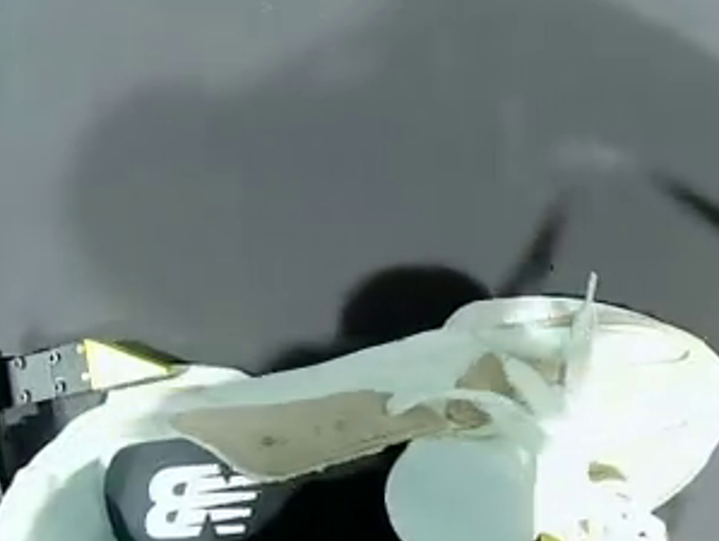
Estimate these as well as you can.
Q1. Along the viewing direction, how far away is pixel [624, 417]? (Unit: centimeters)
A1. Around 15.0 centimeters.

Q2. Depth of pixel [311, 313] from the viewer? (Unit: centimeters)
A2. Roughly 22.6 centimeters.

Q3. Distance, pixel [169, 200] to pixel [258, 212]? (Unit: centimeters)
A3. approx 4.7 centimeters

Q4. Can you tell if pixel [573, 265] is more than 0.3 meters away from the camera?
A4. no

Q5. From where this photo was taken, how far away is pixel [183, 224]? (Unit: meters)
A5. Somewhere near 0.233 meters.

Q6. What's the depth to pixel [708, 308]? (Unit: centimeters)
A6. That's 21.2 centimeters.

